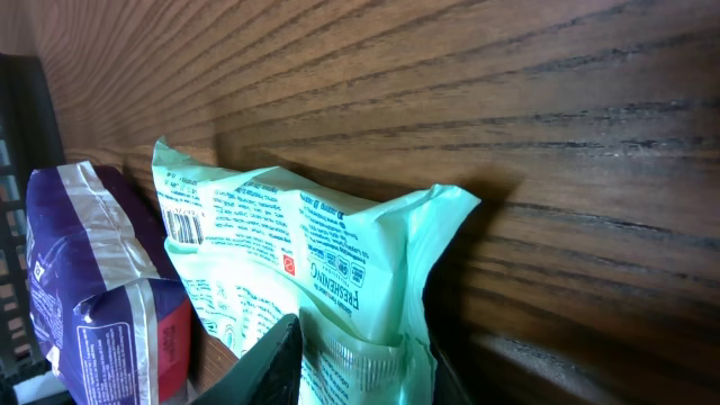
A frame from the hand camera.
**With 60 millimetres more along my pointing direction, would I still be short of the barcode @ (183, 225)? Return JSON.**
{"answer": false}

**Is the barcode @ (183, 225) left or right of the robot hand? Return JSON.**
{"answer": "left"}

